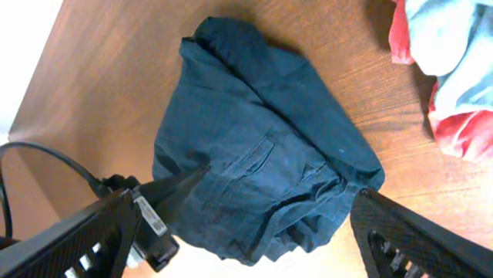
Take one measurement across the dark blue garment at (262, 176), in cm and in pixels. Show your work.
True size ~ 27.6 cm
Edge pixels: (182, 65), (314, 248)
Size in pixels = sqrt((314 - 182)**2 + (248 - 65)**2) = 226 px
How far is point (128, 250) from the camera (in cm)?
9.1
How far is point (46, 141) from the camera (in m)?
0.75
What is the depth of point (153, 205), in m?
0.23
